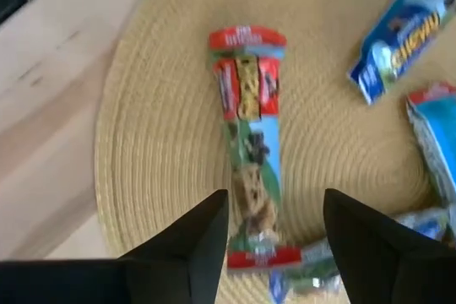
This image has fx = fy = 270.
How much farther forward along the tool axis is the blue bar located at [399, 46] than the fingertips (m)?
about 0.061 m
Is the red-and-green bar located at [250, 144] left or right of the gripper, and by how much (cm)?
left 1.0 cm
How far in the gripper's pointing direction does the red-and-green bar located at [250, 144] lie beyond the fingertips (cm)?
about 3.4 cm
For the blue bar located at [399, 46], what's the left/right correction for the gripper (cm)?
right 7.0 cm
